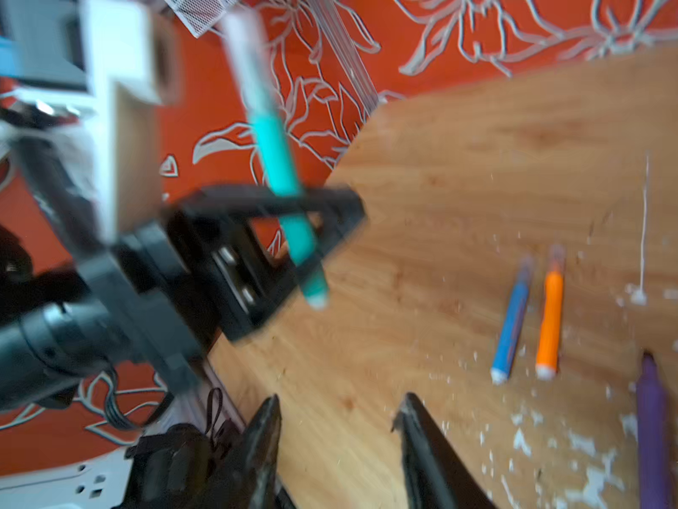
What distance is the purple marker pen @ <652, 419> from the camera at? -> About 210 millimetres.
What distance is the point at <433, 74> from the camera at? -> About 628 millimetres.
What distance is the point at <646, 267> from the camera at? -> About 265 millimetres.
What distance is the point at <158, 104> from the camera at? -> About 113 millimetres.
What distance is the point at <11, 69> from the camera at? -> About 99 millimetres.
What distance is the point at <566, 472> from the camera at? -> About 228 millimetres.
